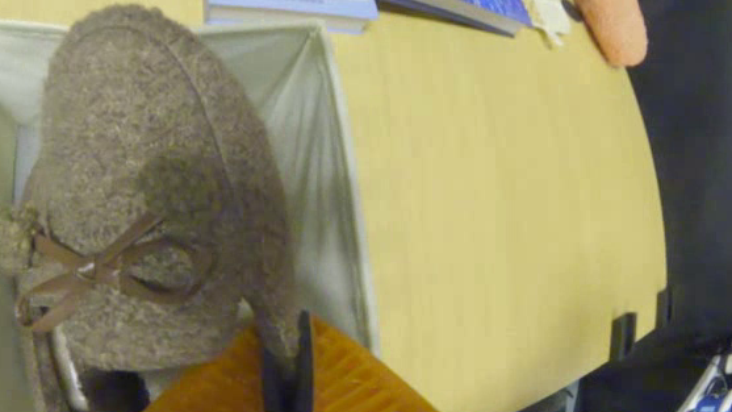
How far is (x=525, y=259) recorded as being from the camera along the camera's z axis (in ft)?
1.45

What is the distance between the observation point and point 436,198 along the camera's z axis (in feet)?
1.33

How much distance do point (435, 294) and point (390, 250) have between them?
2.50 inches

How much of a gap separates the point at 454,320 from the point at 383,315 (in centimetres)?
7.7

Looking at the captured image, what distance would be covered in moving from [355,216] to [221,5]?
265 mm

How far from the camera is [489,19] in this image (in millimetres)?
471

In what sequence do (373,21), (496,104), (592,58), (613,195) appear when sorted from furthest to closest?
1. (592,58)
2. (613,195)
3. (496,104)
4. (373,21)

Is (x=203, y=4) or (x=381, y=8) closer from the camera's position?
(x=203, y=4)

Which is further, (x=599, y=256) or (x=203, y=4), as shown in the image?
(x=599, y=256)

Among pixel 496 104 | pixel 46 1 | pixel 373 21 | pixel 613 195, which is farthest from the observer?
pixel 613 195

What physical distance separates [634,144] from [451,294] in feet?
1.70

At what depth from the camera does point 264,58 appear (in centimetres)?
19.7

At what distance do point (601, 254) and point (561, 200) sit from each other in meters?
0.11

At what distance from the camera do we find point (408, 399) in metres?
0.10

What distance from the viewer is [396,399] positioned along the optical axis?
0.10m

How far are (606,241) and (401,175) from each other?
34.4 cm

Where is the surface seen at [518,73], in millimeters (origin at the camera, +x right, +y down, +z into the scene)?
(208, -193, 522)

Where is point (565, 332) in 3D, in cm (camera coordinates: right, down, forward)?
(24.2, 17.4, 45.6)

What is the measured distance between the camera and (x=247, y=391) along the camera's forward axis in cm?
9.6

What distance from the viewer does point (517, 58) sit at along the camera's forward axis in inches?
20.85

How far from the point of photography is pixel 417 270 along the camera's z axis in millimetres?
375

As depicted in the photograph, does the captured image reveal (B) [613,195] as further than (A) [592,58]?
No

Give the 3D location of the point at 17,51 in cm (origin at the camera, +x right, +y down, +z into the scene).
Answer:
(-16.3, -8.1, 14.2)
